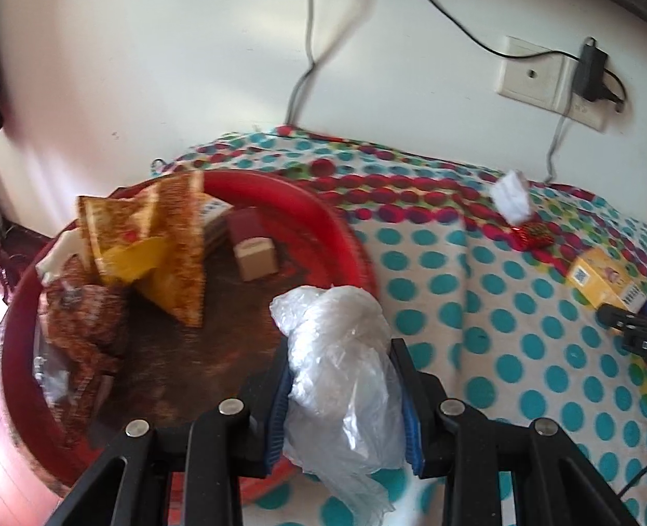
Q1. Depth-wise, point (557, 43) or point (335, 525): which comes first?
A1. point (335, 525)

Q2. So how far is point (580, 389) from point (329, 145)? [millimeters] A rough figure will do. Leave out the unit.
A2. 422

Q3. Guess how far point (219, 56) is from the lens. [millimeters] A rough figure will do. Leave out the unit.
A3. 404

Q4. In this picture, how far from the camera is point (580, 389)? [millimeters] A rough figure will do. Leave out the unit.
A4. 172

Q5. How far apart, point to point, are point (557, 43) and point (77, 260)? [millimeters] A rough figure will do. Leave out the unit.
A5. 561

Q6. Give the depth of point (285, 137) relative to the camera. [millimeters] A rough figure will do. Leave out the unit.
A6. 443

